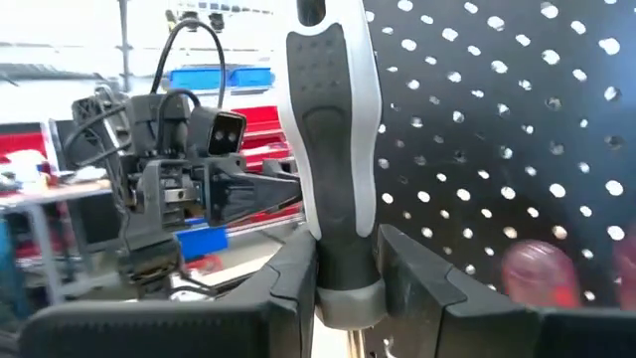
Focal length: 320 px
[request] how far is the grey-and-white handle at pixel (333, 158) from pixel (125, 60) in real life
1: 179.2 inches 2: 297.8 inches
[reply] 1
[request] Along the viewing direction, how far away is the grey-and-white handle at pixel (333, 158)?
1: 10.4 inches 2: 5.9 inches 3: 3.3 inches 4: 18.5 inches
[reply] 3
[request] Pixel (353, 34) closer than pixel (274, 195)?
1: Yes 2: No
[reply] 1
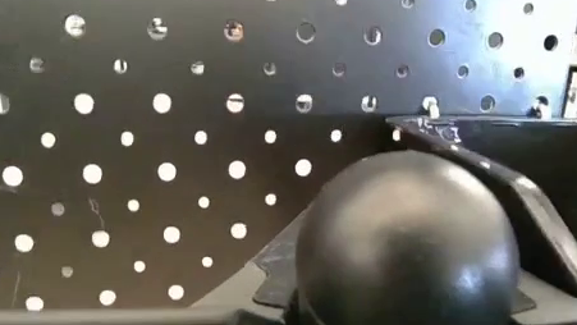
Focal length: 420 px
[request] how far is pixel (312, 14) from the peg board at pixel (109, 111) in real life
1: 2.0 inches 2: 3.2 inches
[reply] 2
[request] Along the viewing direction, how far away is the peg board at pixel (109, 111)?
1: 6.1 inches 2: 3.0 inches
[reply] 1
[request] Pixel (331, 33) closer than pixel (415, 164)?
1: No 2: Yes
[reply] 1
